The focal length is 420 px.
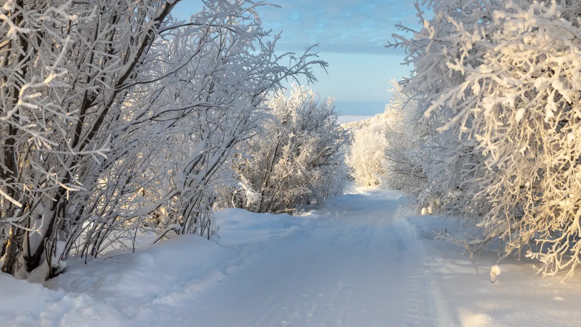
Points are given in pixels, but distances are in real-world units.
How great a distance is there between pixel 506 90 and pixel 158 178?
203 inches

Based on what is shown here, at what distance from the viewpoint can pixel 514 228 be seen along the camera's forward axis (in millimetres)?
6052

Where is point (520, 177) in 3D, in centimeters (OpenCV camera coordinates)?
(281, 17, 491)

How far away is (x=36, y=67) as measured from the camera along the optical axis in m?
4.19

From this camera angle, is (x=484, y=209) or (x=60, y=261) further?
(x=484, y=209)

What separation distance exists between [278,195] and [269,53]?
11925mm

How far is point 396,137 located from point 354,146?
25339 millimetres

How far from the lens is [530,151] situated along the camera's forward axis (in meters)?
4.57

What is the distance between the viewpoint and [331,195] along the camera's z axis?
26.2 m

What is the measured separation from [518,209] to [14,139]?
6.96m

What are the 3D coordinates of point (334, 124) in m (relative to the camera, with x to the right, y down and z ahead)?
(2.34, -2.03, 22.01)

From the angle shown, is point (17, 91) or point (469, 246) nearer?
point (17, 91)

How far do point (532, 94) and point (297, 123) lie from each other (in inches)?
613

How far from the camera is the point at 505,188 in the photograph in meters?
5.66

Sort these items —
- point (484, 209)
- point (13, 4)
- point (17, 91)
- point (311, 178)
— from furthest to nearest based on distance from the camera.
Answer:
point (311, 178) > point (484, 209) > point (17, 91) > point (13, 4)

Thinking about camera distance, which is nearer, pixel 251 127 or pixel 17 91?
pixel 17 91

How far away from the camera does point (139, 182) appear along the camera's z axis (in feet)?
19.5

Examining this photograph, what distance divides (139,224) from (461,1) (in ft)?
18.6

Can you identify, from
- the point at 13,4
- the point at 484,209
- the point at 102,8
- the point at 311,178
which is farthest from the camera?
the point at 311,178

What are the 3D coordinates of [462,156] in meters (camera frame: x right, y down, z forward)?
(2.96, -0.13, 7.02)

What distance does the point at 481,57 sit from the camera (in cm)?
556

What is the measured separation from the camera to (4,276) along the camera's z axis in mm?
4443

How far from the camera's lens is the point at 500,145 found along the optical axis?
190 inches
